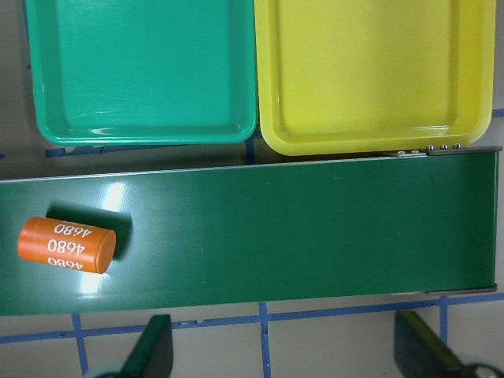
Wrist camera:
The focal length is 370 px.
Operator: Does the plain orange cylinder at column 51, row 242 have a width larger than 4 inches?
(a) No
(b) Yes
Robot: (a)
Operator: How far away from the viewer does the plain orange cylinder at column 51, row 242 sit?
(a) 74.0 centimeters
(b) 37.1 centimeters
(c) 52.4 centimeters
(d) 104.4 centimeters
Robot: (b)
